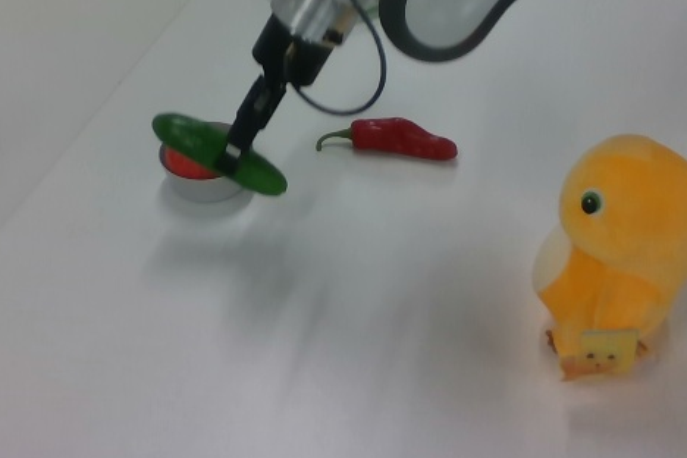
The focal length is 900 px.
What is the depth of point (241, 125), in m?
0.907
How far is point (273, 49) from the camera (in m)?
0.902
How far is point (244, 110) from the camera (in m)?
0.895
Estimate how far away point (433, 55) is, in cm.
79.8
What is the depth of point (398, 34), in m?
0.798
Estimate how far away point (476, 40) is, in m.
0.789
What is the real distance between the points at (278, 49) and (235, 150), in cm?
12.1
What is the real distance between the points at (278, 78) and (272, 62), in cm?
1.8
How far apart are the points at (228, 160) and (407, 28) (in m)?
0.262
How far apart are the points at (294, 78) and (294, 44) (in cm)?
3.7
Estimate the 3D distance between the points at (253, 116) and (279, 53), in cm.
6.9
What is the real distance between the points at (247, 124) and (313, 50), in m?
0.099
